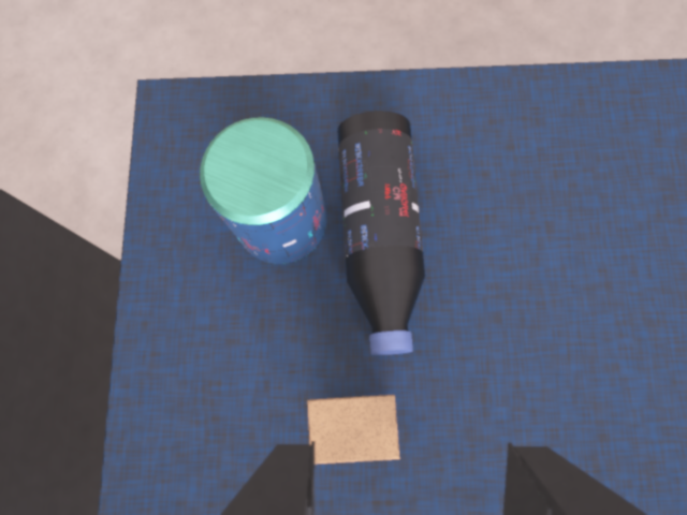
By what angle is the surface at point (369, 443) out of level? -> ~0°
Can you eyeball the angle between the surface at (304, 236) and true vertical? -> ~0°
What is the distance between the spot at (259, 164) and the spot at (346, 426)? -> ~6.7 inches
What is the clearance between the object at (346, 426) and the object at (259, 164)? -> ~4.4 inches
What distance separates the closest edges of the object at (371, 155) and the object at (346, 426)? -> ~1.3 inches
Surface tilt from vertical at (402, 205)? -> ~58°
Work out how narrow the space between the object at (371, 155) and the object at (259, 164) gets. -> ~0.5 inches
